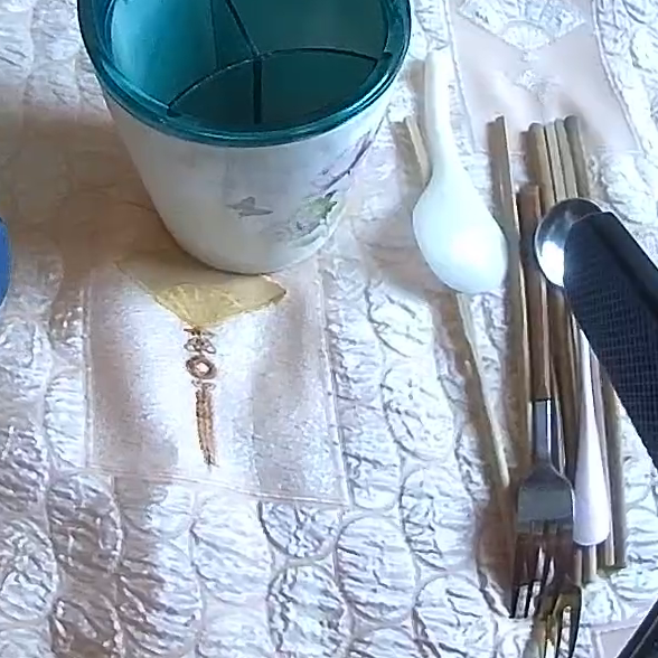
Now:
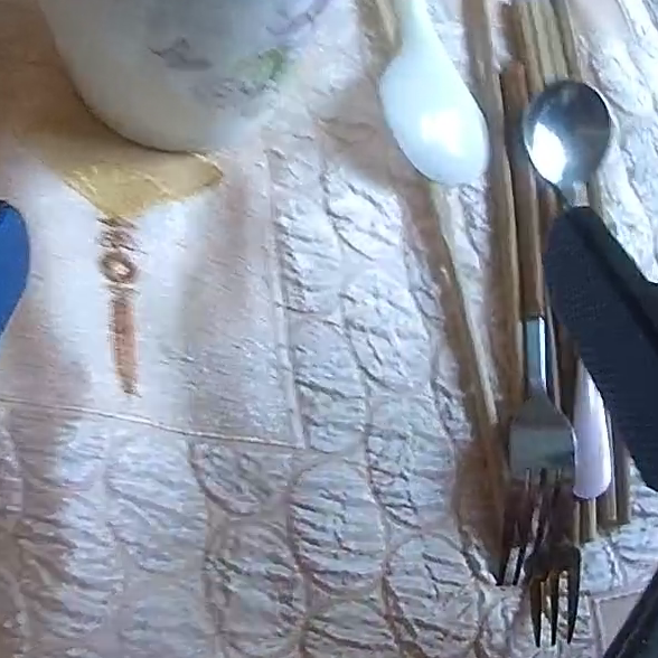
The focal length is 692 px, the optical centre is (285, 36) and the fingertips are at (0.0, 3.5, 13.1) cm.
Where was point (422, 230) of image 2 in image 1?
[449, 332]
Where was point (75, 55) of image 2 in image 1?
[162, 200]
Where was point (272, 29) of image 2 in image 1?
[319, 185]
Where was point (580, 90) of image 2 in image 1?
[583, 207]
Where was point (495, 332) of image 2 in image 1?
[509, 412]
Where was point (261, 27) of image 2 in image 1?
[310, 184]
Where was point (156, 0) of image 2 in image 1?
[228, 170]
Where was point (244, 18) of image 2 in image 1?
[297, 178]
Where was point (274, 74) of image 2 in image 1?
[324, 214]
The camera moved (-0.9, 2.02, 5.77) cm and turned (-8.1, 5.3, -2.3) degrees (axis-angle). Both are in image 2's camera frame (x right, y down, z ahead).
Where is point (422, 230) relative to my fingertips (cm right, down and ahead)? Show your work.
Match in image 1: (449, 332)
Lens distortion: too large to triangulate
Depth ~ 23.9 cm
Right of the camera ~ 5.0 cm
Down from the camera ~ 7.0 cm
Offset = (right, down, depth) - fingertips = (5.0, 7.0, 23.9) - (0.0, 3.5, 13.1) = (5.0, 3.5, 10.8) cm
Would closing now pinch that exact spot? no
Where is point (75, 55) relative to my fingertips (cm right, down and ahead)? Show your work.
Match in image 1: (162, 200)
Lens distortion: too large to triangulate
Depth ~ 21.2 cm
Right of the camera ~ -6.6 cm
Down from the camera ~ 0.6 cm
Offset = (right, down, depth) - fingertips = (-6.6, 0.6, 21.2) - (0.0, 3.5, 13.1) = (-6.6, -2.9, 8.1) cm
Would closing now pinch that exact spot? no
